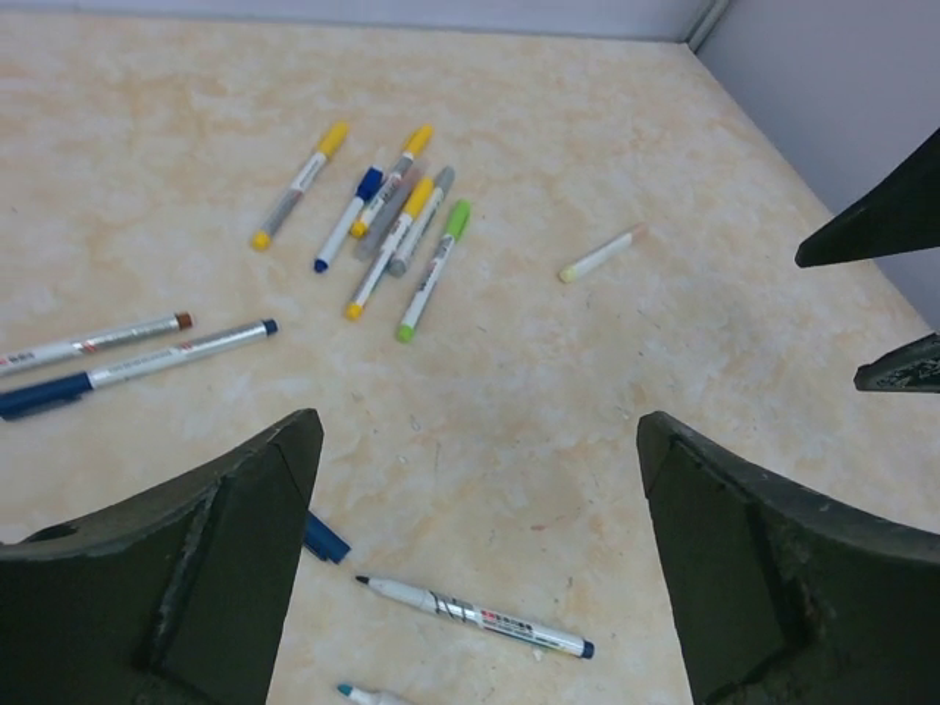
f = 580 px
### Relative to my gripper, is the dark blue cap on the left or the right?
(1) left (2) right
1

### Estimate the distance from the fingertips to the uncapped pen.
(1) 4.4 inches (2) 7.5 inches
2

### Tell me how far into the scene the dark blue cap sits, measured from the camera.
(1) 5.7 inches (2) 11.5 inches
2

